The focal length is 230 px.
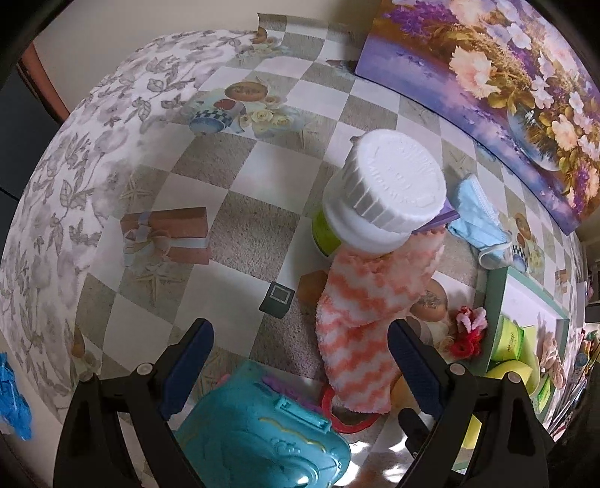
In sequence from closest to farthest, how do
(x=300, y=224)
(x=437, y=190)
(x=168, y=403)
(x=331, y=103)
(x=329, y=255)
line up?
(x=168, y=403)
(x=437, y=190)
(x=329, y=255)
(x=300, y=224)
(x=331, y=103)

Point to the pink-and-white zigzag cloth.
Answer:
[360,319]

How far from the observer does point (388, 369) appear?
137 millimetres

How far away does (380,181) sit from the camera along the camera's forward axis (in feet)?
0.282

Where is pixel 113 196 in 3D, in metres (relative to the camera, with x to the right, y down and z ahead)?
(-0.191, -0.064, 0.175)

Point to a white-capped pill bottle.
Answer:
(390, 184)

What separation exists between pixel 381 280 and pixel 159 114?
296 millimetres

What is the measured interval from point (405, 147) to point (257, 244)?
12.7cm

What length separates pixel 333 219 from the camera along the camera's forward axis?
120 mm

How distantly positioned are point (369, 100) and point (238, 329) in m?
0.293

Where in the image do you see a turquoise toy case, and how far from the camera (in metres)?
(263, 432), 0.075 metres

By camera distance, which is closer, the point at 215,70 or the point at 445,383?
the point at 445,383

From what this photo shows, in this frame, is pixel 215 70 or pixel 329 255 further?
pixel 215 70

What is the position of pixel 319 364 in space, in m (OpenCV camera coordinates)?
(0.016, 0.082, 0.164)

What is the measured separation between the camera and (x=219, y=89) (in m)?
0.214

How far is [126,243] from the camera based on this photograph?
0.167 m

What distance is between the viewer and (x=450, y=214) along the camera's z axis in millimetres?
164

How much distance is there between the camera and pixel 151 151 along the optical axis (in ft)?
0.619

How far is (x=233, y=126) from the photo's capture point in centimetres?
20.2

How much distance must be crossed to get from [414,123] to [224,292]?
0.949ft
